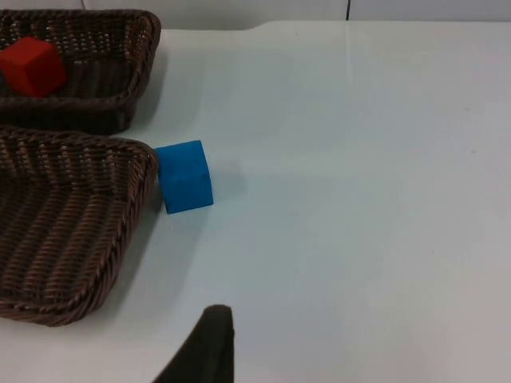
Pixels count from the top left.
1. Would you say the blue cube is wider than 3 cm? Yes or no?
yes
